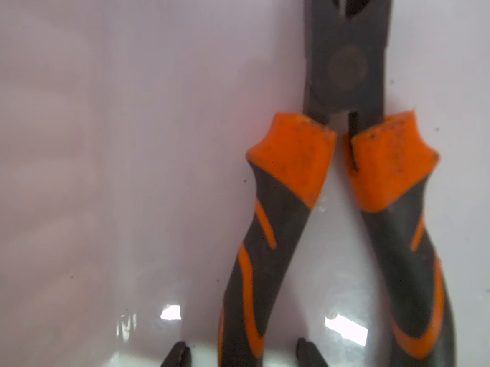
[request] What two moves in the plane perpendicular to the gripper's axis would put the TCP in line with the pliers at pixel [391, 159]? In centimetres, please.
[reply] 3.2 cm right, then 6.5 cm up
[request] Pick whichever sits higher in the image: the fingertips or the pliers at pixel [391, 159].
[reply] the pliers at pixel [391, 159]
